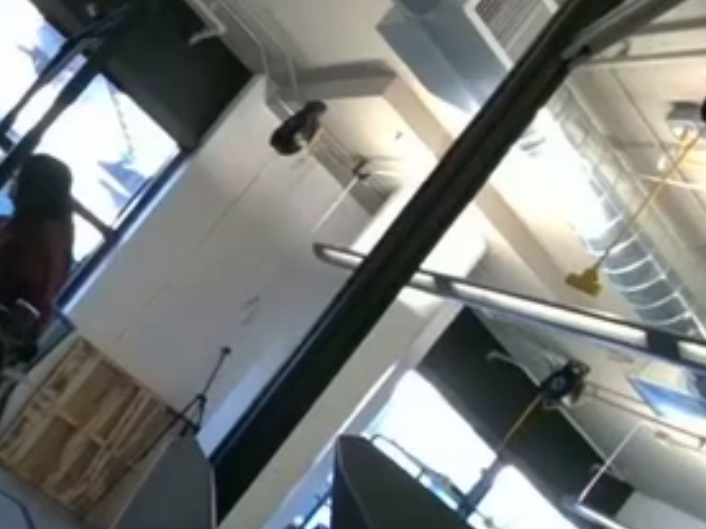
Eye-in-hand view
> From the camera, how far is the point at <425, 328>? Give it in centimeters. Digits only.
505
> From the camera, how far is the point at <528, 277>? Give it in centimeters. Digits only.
412
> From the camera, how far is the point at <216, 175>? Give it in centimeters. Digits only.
471
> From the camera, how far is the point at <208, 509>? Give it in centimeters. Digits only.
8
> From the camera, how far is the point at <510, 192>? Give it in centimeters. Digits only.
406
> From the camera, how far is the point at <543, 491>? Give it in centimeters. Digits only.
539
